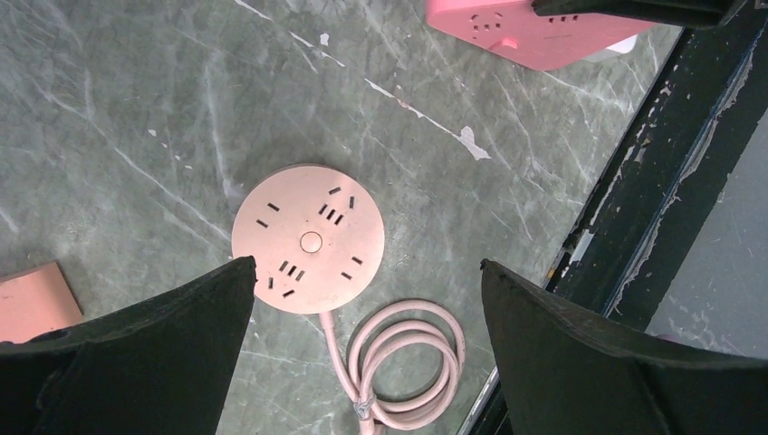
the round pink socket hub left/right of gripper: left
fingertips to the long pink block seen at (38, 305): 21.5 cm
